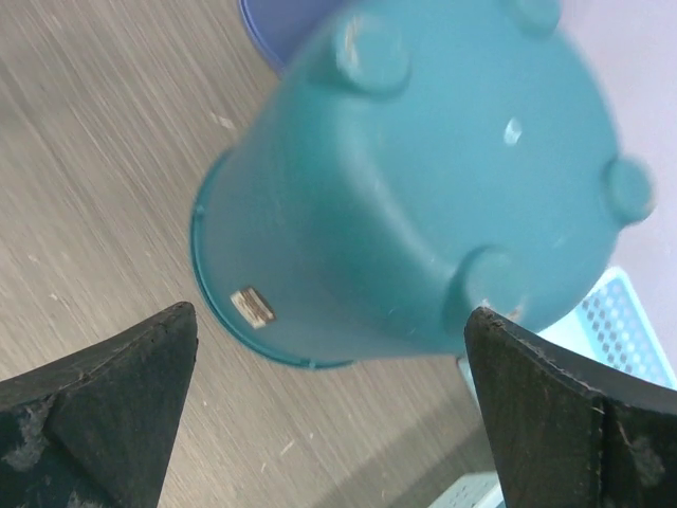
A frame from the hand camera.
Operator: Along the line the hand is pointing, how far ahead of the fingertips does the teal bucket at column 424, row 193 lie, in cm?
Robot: 6.5 cm
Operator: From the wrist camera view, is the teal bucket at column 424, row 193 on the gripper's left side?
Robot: Nope
